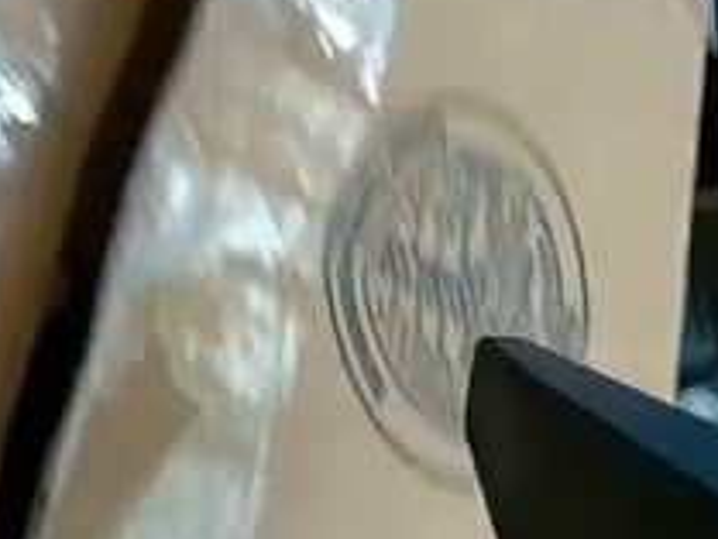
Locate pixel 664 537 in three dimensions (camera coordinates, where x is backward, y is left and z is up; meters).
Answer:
(-0.084, -0.020, -0.018)

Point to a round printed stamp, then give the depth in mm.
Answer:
(462, 279), 178 mm

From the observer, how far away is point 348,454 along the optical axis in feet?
0.505

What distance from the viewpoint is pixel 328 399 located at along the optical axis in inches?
5.96

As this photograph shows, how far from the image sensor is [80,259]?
0.414 feet

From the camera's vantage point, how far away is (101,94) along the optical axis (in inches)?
5.12

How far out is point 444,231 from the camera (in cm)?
17.5

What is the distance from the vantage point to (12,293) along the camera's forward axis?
0.392 feet

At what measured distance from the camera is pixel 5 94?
0.120 meters

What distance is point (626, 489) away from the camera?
0.087 meters
